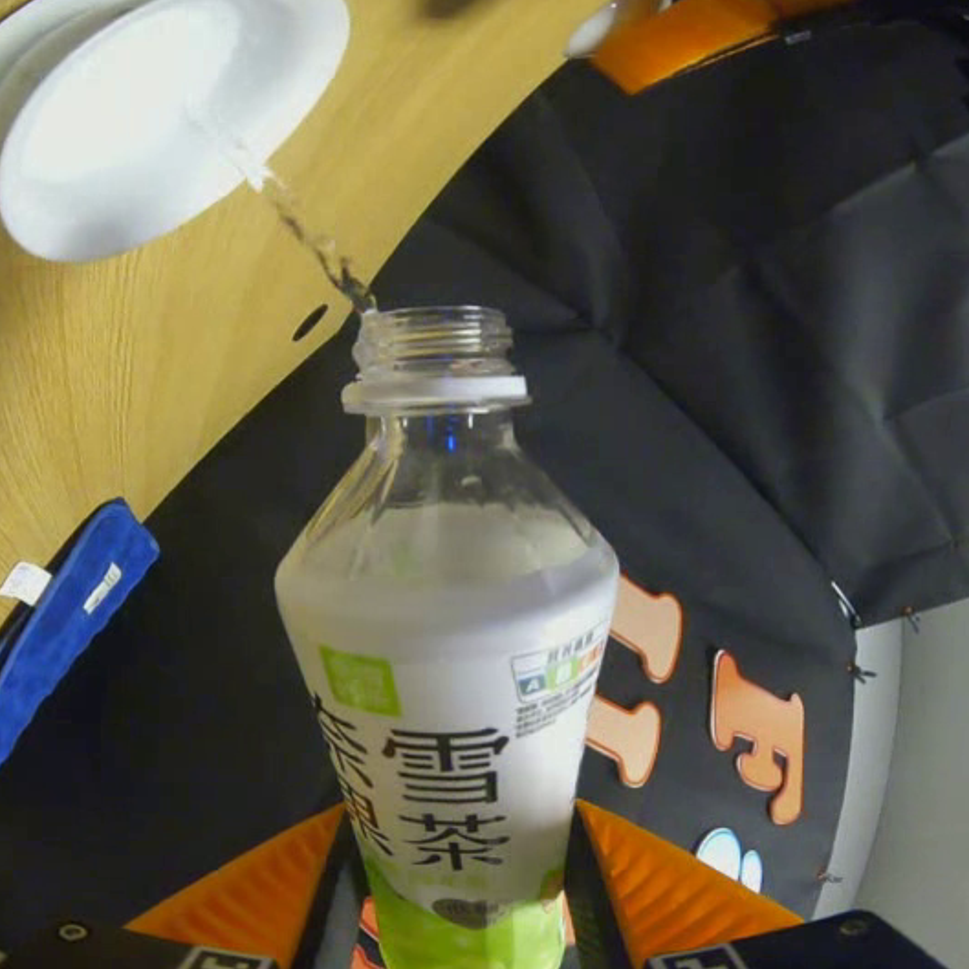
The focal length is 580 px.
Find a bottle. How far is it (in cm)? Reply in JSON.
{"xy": [447, 566], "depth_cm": 7.7}
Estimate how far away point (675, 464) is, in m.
0.734
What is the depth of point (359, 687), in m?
0.079
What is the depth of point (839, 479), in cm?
82.0
